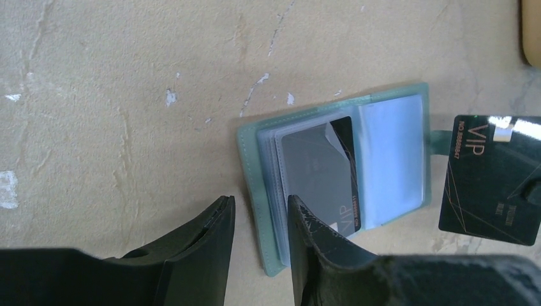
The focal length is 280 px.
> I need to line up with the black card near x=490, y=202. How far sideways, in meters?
right 0.147 m
